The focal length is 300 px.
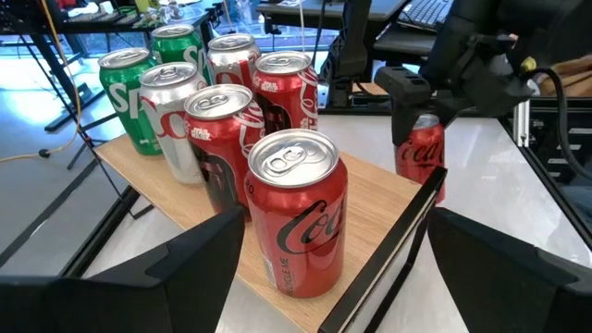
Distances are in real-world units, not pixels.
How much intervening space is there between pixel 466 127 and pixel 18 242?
81.12 inches

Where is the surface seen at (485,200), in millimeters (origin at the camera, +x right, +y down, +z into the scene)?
(310, 51, 494)

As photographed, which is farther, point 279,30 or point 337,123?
point 279,30

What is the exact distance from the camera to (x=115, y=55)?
0.325 meters

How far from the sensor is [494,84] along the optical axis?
0.298m

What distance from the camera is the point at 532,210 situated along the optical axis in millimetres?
472

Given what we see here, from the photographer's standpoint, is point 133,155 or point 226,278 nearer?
point 226,278

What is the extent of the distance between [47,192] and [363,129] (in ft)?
6.664

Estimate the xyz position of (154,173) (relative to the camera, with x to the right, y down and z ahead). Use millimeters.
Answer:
(-174, 5, 360)

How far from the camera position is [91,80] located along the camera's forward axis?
282.0cm

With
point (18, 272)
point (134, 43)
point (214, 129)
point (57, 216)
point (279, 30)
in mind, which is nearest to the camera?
point (214, 129)

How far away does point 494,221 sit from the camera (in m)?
0.461

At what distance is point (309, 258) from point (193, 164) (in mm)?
184

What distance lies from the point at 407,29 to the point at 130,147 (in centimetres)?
89.3

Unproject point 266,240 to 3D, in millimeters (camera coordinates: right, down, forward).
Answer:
(-20, 44, 188)

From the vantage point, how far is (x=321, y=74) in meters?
0.688

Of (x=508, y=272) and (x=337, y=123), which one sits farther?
(x=337, y=123)

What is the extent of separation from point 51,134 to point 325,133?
2545 millimetres

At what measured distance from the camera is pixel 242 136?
228 millimetres

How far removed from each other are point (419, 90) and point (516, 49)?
0.095m

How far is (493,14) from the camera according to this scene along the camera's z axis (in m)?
0.289

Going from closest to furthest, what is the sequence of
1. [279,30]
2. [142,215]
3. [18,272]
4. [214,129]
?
[214,129] < [142,215] < [279,30] < [18,272]

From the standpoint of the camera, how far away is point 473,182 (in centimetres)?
52.5
